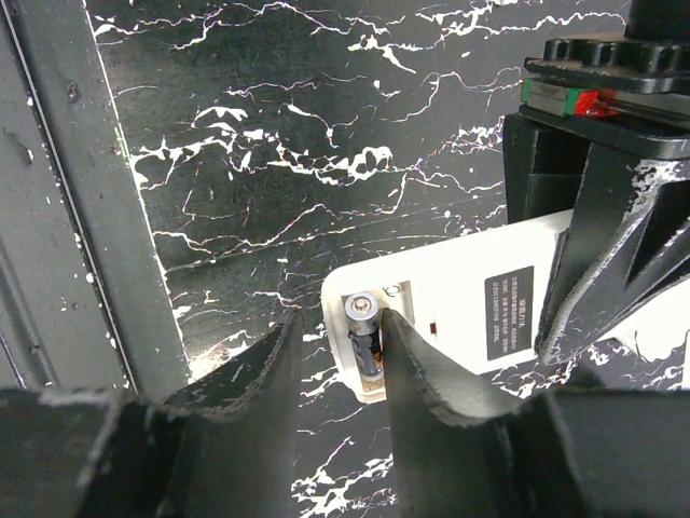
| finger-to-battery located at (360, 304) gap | 0.7 in |
